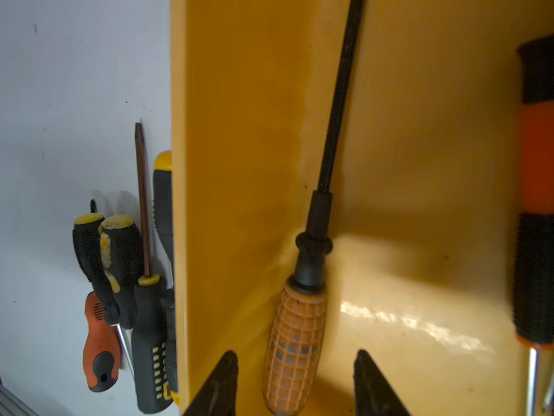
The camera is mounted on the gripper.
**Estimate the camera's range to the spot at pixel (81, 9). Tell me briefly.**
18.6 cm, roughly.

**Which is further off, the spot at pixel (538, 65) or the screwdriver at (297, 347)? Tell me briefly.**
The screwdriver at (297, 347), by depth.

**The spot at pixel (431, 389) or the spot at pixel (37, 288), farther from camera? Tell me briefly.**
The spot at pixel (37, 288) is the more distant one.

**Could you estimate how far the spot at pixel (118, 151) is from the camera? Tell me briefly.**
The spot at pixel (118, 151) sits about 19.5 cm away.

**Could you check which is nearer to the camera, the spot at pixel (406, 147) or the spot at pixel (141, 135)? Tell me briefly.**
The spot at pixel (406, 147) is closer to the camera.

